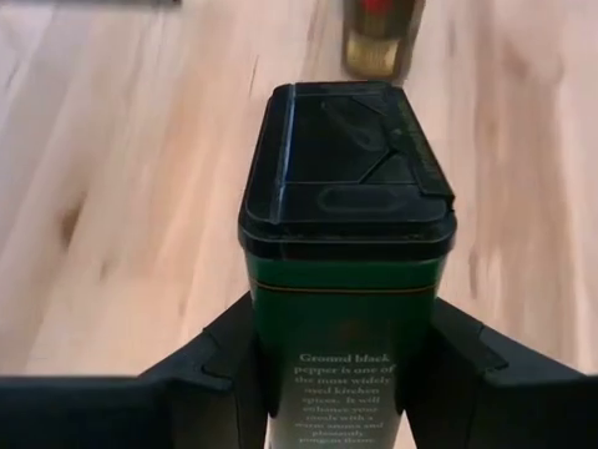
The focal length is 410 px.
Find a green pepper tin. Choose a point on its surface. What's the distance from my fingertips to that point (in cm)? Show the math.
Where the fingertips would meet: pixel (328, 299), depth ≈ 11.0 cm
Green pepper tin: pixel (346, 222), depth ≈ 5.6 cm
Forward = object depth - fingertip depth = 5.6 - 11.0 = -5.4 cm
Right of the fingertips ≈ -0.2 cm
Down from the fingertips ≈ -2.0 cm
Total distance = √(forward² + right² + down²) = √((-5.4)² + (-0.2)² + (-2.0)²) = 5.8 cm
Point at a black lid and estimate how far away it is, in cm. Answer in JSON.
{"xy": [350, 195], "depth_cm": 6.1}
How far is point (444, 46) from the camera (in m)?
0.295
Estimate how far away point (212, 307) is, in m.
0.242
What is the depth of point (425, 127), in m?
0.272
